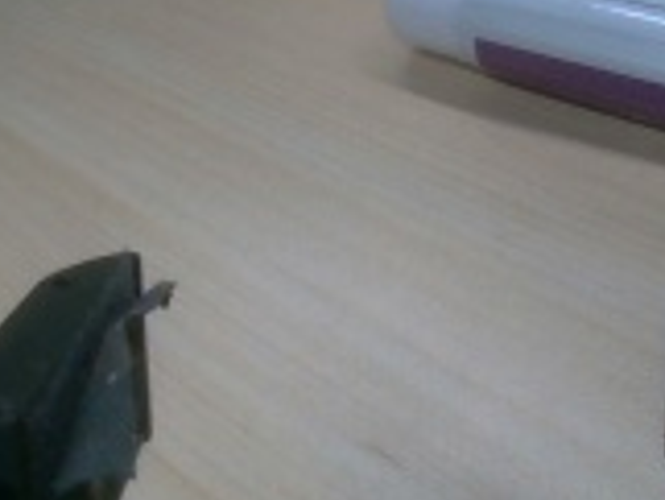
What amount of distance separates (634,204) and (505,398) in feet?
0.154

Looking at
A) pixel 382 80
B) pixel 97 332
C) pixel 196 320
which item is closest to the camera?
pixel 97 332

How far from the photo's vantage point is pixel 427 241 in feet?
0.576

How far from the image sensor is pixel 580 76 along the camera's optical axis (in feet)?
0.572

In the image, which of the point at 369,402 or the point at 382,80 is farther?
the point at 382,80

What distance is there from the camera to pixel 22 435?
66 millimetres

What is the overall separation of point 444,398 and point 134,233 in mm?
78

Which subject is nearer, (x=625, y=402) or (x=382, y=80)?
(x=625, y=402)

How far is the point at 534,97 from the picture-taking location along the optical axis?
0.192m

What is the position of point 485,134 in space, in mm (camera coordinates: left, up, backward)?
(-32, 24, -189)

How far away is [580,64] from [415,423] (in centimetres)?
7.6

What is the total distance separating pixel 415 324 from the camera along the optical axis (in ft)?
0.542

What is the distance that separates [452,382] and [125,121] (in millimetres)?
106

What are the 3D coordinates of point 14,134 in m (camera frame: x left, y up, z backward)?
(0.079, 0.029, -0.222)

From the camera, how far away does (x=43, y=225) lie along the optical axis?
0.660 feet

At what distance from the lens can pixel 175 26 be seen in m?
0.233

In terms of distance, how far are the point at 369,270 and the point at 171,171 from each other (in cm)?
5.6

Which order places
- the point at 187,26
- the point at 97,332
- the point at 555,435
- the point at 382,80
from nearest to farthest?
the point at 97,332 < the point at 555,435 < the point at 382,80 < the point at 187,26

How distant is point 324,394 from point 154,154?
7.7 centimetres

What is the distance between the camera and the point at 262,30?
224mm

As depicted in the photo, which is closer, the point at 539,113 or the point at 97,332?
the point at 97,332

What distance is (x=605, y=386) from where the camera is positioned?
0.150m

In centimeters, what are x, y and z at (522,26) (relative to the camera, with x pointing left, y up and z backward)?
(-3.7, 4.4, -17.6)
